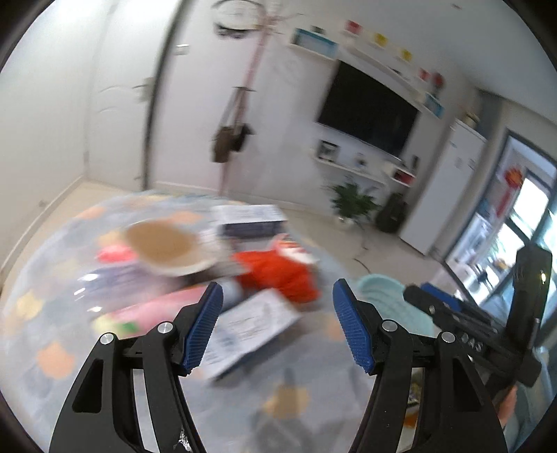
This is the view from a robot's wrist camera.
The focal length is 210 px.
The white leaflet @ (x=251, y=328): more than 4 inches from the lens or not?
Yes.
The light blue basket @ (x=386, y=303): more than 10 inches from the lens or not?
Yes.
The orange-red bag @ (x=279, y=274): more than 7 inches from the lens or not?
Yes.
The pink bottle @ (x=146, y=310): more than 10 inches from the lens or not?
No.
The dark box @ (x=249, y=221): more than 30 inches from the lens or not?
No.
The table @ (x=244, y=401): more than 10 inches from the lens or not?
No.
